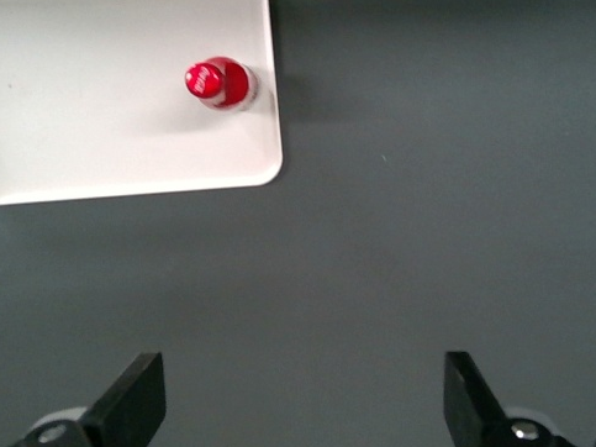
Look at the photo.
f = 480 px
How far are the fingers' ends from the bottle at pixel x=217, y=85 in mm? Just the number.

283

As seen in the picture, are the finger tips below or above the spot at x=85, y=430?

above

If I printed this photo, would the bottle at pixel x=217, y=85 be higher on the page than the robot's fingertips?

yes

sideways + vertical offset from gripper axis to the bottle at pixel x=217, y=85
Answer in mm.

left by 82, then up by 113

